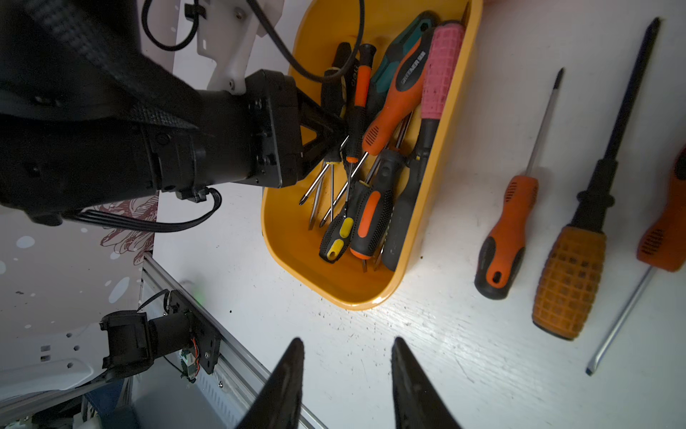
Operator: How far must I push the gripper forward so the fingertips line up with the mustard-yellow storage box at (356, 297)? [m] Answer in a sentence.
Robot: In the gripper's forward direction, the gap from the tips to the mustard-yellow storage box at (356, 297) measures 0.079 m.
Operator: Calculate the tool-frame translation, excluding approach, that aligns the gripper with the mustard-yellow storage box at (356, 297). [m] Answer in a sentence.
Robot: To center the mustard-yellow storage box at (356, 297) on the tool axis, the gripper moves 0.009 m right and 0.052 m down.
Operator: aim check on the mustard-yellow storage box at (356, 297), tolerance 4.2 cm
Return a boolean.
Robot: False
